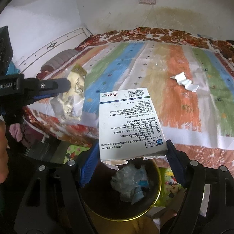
Give your best guess for how wide the white printed medicine box located at (130, 124) is.
[A] 0.095 meters
[B] 0.068 meters
=> B
Is the white printed medicine box located at (130, 124) or is the bin located at (157, 190) the farther one from the camera?
[A] the white printed medicine box
[B] the bin
=> B
Depth to the wrapper located at (70, 100), please.
[A] 0.061 meters
[B] 0.121 meters
[C] 0.031 meters
[D] 0.239 meters
=> B
